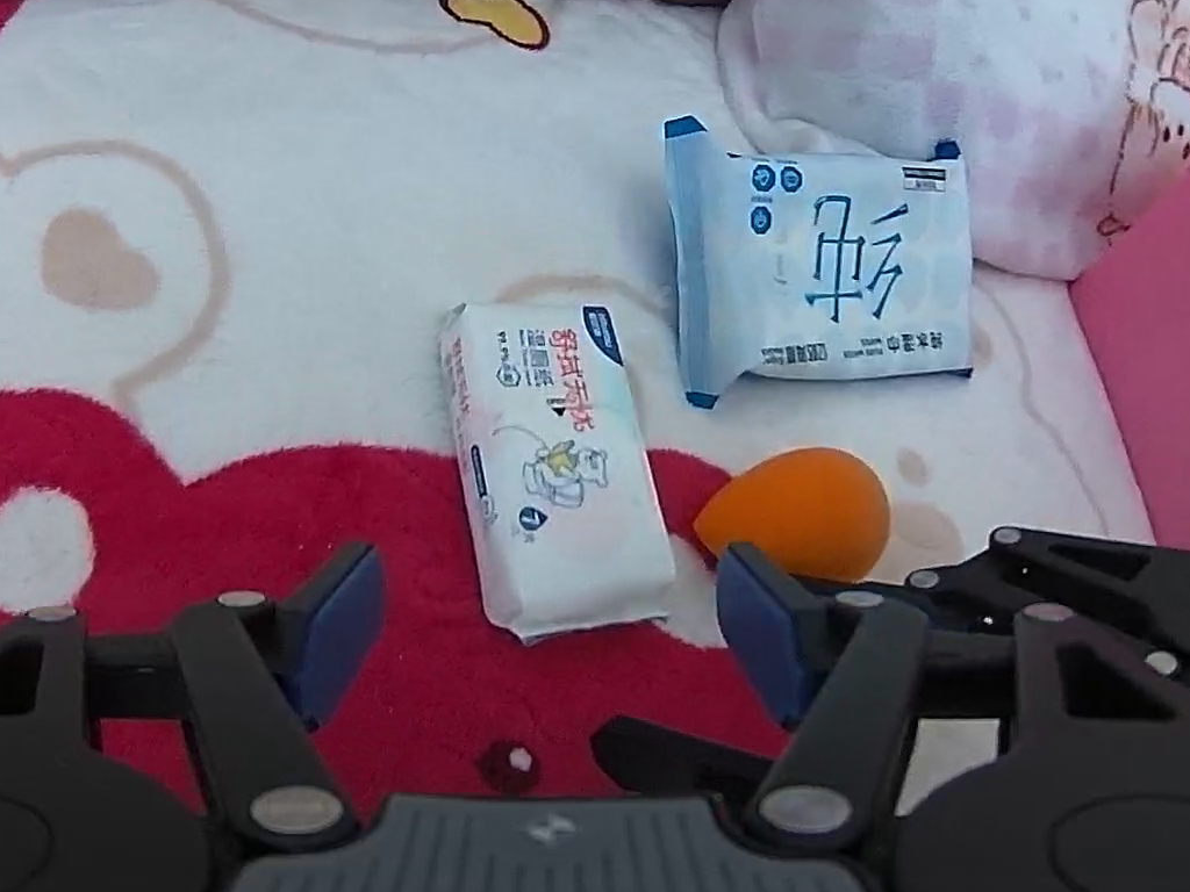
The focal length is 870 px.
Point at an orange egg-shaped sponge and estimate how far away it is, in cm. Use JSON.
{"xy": [793, 512], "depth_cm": 20.8}
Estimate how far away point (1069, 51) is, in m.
0.276
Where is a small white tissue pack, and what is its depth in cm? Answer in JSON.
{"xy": [551, 482], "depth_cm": 19.5}
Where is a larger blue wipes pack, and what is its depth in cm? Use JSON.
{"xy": [822, 263], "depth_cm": 25.2}
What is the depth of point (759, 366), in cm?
24.2
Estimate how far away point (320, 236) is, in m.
0.228
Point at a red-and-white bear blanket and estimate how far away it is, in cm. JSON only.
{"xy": [74, 289], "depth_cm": 19.7}
